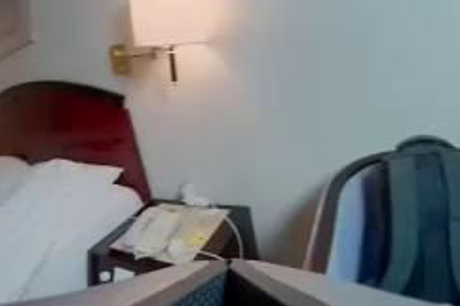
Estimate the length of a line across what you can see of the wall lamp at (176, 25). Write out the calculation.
Actual size: about 24.0 cm
Endpoints: (131, 18), (204, 30)
Size in pixels = sqrt((204 - 131)^2 + (30 - 18)^2) = 74 px
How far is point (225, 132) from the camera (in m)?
1.113
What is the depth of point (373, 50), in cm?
82.2
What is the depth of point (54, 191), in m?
1.089
